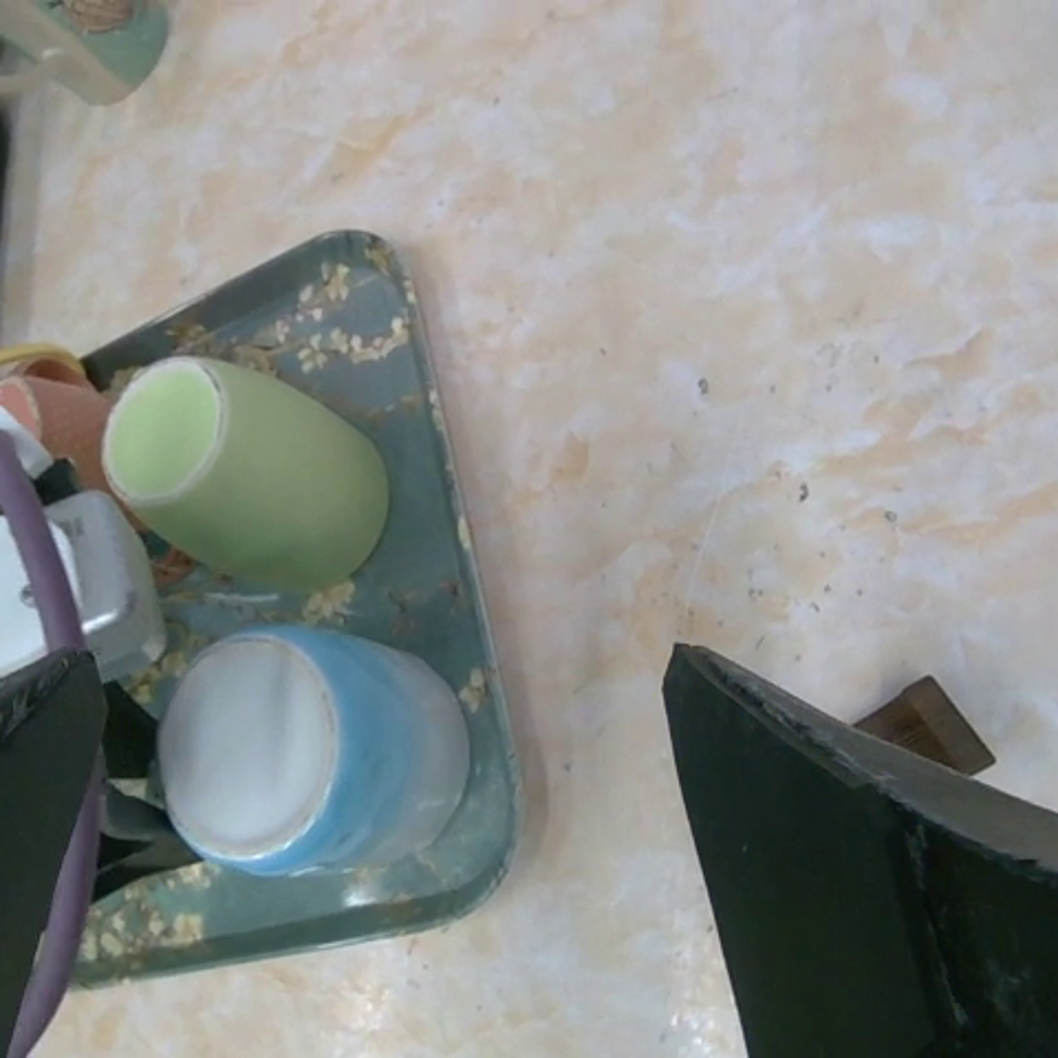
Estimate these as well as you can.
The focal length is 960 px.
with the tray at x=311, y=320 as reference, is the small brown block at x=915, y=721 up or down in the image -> Down
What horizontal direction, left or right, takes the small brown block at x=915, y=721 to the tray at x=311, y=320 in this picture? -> Left
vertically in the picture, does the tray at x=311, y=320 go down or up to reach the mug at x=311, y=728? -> Down
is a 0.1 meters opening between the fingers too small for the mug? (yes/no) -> No
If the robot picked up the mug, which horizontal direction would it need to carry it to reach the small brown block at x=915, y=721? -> Right
